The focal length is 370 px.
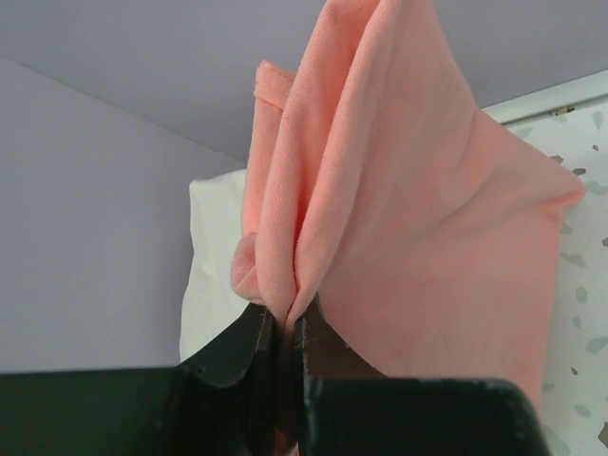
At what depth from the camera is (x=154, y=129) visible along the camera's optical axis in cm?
43.2

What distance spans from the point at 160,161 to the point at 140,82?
10.5 cm

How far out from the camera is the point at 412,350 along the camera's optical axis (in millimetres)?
167

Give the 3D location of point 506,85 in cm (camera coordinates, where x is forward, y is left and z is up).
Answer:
(32.1, -17.2, 12.7)

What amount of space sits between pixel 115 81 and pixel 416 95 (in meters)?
0.32

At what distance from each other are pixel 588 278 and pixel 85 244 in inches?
17.30

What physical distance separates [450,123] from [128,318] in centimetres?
36.6

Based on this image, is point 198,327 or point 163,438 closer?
point 163,438

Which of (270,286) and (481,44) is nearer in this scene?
(270,286)

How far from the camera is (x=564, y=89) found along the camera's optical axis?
0.31 metres

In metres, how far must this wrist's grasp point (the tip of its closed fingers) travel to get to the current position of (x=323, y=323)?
0.05

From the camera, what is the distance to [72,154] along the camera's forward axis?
36.3cm

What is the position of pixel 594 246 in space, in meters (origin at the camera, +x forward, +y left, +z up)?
(0.271, -0.210, -0.011)

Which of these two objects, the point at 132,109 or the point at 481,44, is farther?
the point at 132,109

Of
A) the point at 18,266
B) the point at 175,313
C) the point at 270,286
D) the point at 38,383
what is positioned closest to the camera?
the point at 38,383

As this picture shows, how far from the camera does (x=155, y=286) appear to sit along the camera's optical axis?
0.41 metres

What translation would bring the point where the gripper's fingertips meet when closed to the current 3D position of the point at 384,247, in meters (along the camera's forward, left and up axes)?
(0.011, -0.040, 0.017)

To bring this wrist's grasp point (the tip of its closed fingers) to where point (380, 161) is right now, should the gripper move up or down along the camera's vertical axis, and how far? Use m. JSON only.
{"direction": "up", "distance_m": 0.051}

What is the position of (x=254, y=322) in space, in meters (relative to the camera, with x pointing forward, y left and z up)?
(0.102, 0.015, -0.025)

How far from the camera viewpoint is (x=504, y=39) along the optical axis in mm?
270

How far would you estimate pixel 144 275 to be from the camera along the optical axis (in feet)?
1.33

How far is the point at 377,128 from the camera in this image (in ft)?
0.46

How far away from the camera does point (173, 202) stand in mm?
443

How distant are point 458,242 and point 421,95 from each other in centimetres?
7.9

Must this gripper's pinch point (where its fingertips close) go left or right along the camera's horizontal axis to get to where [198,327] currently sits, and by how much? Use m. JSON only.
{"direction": "left", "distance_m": 0.108}

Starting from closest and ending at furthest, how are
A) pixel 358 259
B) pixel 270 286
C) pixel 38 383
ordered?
pixel 38 383
pixel 270 286
pixel 358 259

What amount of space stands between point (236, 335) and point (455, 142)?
0.440 ft
